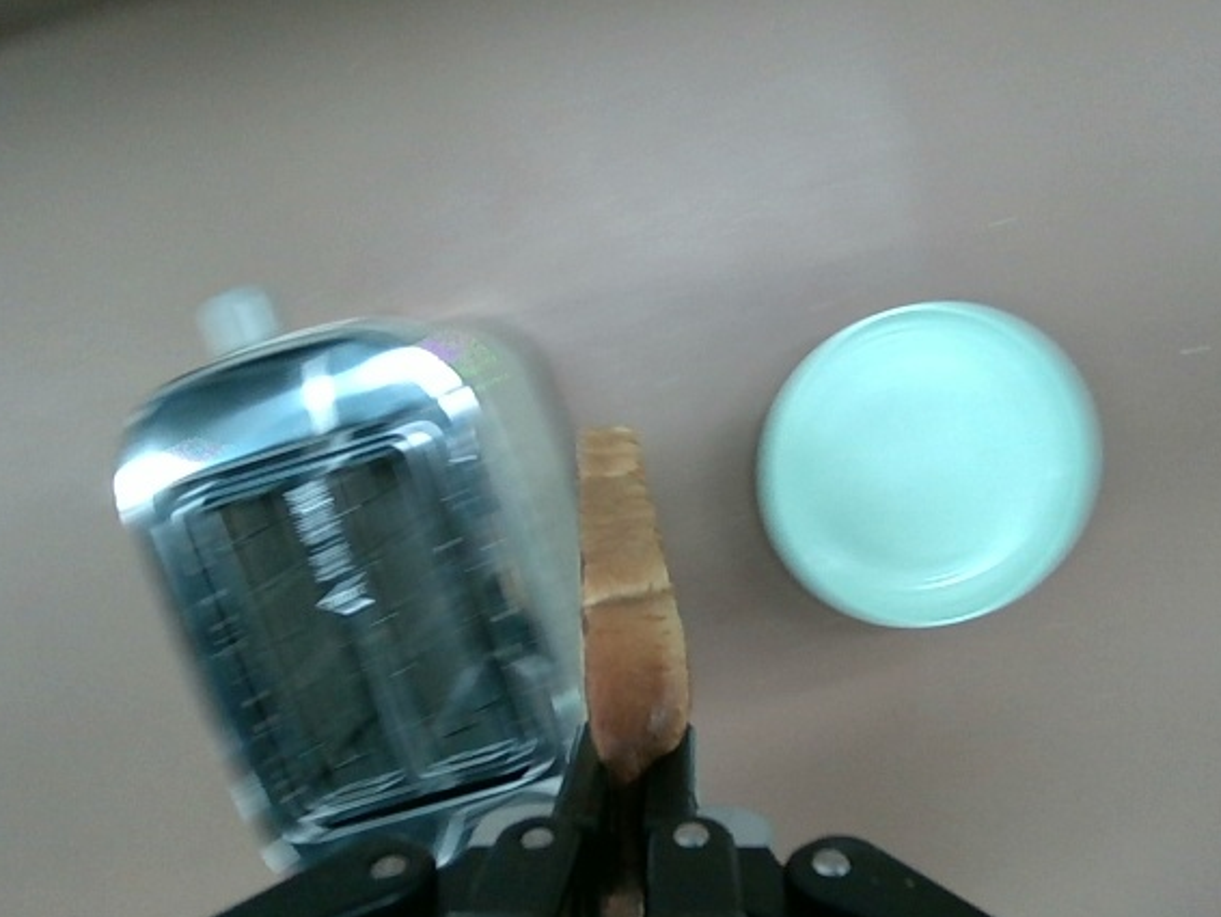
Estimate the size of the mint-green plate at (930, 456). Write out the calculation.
Real span ≈ 21.8 cm
Edges: (760, 506), (1097, 422)
Span in pixels = √((1097 - 760)² + (506 - 422)²) = 347 px
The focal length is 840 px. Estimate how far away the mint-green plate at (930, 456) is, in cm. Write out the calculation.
Depth = focal length · real span / span in pixels = 840 · 21.8 / 347 = 52.8 cm
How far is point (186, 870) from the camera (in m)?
0.575
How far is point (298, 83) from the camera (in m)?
0.489
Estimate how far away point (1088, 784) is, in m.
0.561
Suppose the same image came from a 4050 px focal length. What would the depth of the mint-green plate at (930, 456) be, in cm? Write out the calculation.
Depth = focal length · real span / span in pixels = 4050 · 21.8 / 347 = 254.4 cm
